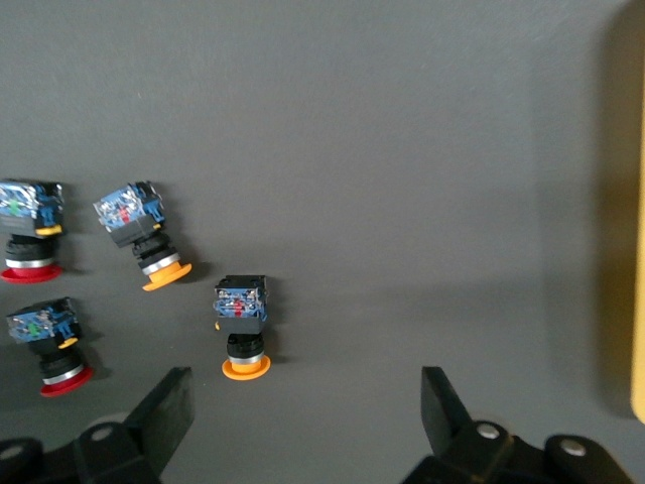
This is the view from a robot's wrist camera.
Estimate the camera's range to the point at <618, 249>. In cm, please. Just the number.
29.7
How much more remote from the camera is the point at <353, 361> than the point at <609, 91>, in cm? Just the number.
7.4
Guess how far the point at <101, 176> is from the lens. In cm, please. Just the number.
30.6
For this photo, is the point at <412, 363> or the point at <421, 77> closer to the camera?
point at <421, 77>
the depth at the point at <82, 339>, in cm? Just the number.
35.0
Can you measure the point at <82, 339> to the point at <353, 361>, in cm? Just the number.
24.5
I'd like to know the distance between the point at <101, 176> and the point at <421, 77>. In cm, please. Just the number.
25.6
